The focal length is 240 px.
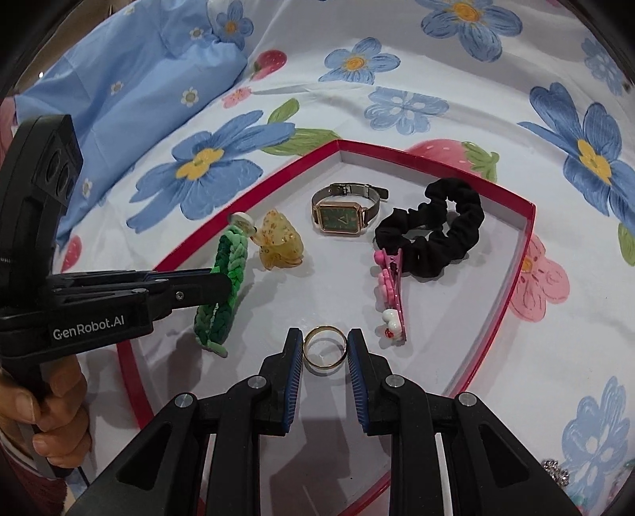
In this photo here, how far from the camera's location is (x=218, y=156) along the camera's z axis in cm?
30.5

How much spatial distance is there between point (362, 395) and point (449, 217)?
0.147 m

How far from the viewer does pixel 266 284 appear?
0.172 metres

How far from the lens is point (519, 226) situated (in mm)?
148

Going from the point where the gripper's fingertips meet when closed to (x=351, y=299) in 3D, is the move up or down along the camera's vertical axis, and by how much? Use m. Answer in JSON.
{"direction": "up", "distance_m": 0.020}

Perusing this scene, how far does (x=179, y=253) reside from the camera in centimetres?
18.3

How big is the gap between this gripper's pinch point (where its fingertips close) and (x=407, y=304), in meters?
0.054

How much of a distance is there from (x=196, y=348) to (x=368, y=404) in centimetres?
12.7

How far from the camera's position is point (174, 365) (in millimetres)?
141

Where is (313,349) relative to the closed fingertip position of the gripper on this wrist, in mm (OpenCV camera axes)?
(-6, 8, 6)

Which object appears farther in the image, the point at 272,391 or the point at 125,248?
the point at 125,248

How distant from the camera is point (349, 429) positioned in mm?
104

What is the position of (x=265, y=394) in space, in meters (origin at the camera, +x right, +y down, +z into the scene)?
(-0.020, 0.042, 0.075)

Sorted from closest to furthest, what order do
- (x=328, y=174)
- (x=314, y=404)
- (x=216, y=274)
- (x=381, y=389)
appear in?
1. (x=381, y=389)
2. (x=314, y=404)
3. (x=216, y=274)
4. (x=328, y=174)

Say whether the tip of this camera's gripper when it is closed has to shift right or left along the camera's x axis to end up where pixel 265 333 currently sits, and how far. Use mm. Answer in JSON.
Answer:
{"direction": "left", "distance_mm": 37}

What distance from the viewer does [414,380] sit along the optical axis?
112 mm

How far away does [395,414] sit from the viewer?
6.6cm

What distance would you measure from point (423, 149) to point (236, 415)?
0.285 meters

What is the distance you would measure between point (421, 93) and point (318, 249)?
28.7cm

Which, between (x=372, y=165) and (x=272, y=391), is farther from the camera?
(x=372, y=165)

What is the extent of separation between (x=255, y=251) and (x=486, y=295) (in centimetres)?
17.3

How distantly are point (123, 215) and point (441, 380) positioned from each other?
0.427 metres

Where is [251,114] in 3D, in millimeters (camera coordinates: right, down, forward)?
(-127, -281, 356)

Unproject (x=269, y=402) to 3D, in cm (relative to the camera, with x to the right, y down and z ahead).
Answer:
(-1.8, 4.4, 7.4)

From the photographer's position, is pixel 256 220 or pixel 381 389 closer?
pixel 381 389

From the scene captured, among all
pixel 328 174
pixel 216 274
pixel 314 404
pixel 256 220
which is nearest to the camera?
pixel 314 404

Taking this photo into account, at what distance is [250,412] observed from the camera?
2.56 inches
